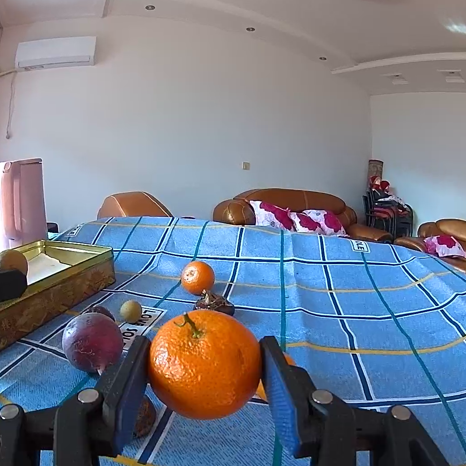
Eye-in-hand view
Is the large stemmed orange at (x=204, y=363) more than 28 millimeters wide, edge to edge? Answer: Yes.
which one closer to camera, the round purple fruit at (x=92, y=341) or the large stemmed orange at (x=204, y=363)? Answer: The large stemmed orange.
